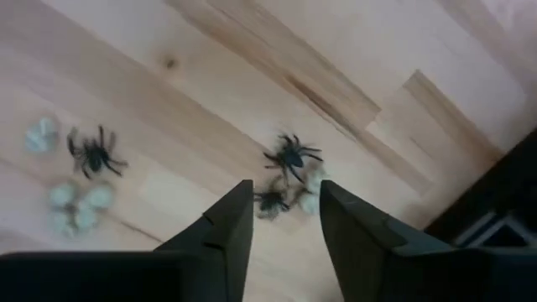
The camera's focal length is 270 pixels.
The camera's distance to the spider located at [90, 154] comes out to 15.0 centimeters.
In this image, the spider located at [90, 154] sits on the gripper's left.
